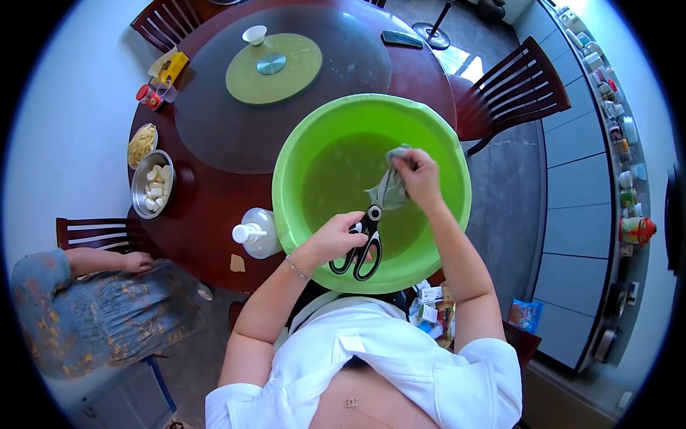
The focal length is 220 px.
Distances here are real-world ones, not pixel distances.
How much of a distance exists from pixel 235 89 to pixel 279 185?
460 millimetres

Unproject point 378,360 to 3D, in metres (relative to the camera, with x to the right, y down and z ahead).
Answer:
(0.036, 0.149, 0.190)

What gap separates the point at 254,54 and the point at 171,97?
363 mm

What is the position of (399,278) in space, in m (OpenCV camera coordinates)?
(0.105, 0.119, 0.394)

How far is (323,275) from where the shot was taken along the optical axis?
0.386m

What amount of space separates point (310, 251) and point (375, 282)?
15.8cm

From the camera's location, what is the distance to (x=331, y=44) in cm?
60.5

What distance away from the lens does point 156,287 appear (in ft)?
1.988

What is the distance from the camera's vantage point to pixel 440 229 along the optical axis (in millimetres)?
344

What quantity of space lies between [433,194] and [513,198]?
1.708 metres

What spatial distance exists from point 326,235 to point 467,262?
234mm

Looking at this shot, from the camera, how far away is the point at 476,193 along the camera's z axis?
1433mm

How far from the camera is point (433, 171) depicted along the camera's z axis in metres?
0.345

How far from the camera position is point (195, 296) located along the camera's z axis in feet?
3.008

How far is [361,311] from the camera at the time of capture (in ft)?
1.193

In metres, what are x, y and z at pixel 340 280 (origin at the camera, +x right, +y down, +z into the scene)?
(-0.005, 0.119, 0.391)

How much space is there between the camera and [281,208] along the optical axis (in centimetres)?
40.0
